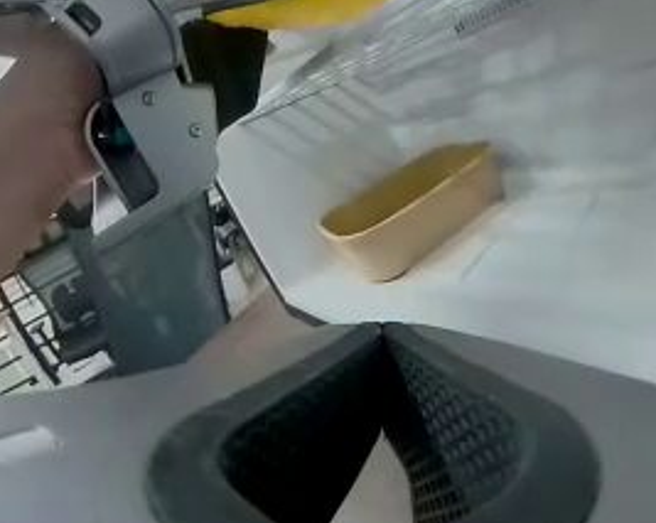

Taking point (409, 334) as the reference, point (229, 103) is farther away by 85 mm.
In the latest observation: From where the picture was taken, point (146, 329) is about 939 mm away.
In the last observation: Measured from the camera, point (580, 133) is 245 mm away.
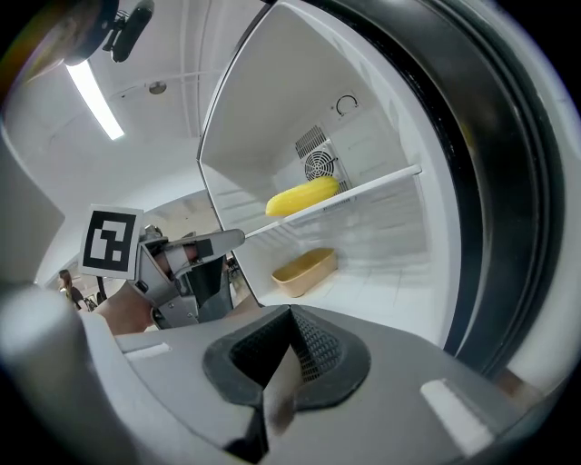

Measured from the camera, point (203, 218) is 3399 mm away.
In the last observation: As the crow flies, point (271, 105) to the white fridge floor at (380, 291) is 417 mm.
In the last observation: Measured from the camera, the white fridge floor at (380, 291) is 207 mm away.
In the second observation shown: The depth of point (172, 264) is 113 mm.
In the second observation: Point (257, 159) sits 404 mm from the camera.
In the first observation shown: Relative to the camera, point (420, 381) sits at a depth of 101 mm.
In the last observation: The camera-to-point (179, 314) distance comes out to 108 mm.
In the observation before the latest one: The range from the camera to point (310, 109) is 365 mm.
